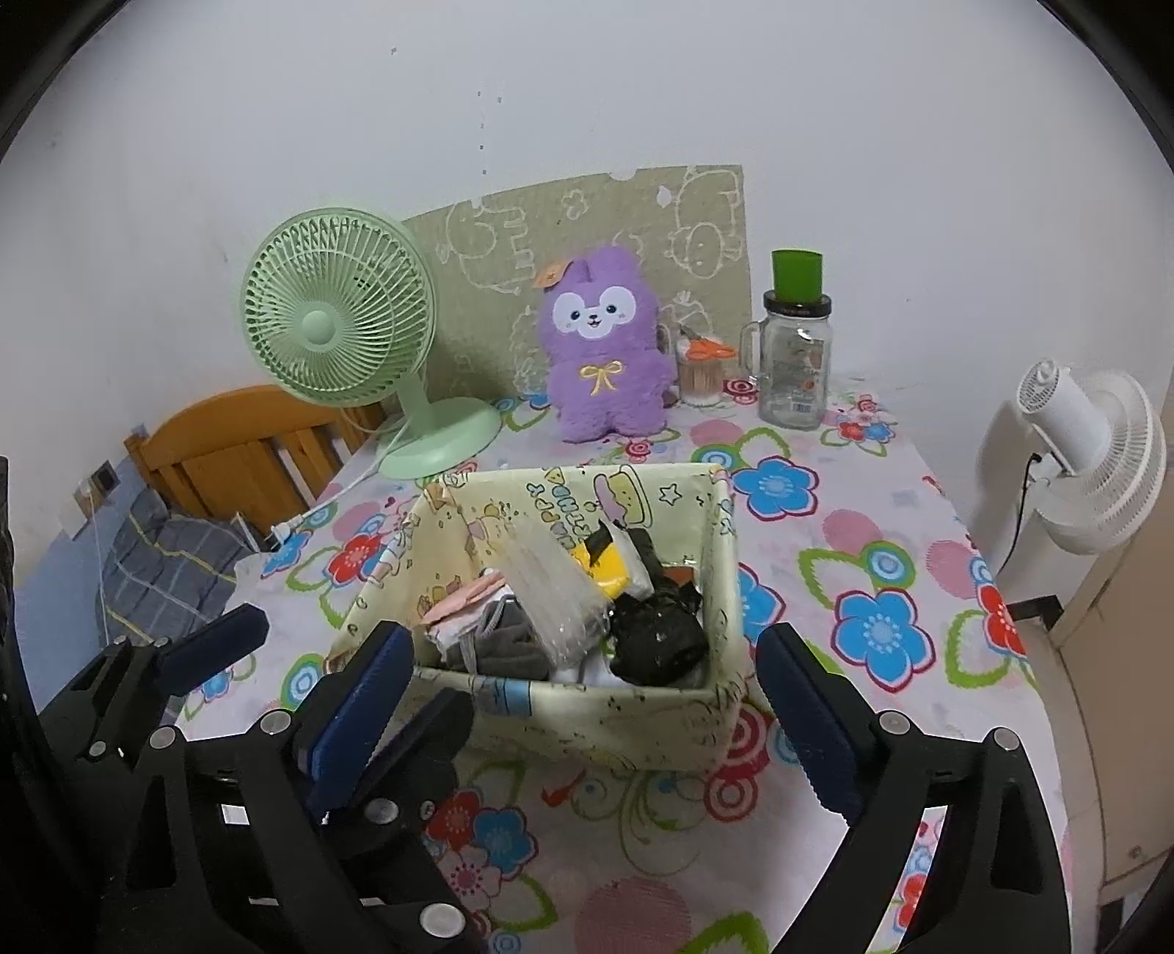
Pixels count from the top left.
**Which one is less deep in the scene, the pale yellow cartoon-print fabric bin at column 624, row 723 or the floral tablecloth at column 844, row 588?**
The pale yellow cartoon-print fabric bin.

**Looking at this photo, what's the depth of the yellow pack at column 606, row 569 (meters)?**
Approx. 0.226 meters.

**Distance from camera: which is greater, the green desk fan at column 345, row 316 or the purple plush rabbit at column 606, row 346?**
The purple plush rabbit.

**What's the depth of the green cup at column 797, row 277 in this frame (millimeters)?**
Approx. 358 millimeters.

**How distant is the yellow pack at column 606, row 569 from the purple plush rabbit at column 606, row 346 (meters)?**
Approx. 0.299 meters.

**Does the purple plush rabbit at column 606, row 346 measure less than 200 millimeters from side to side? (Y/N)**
Y.

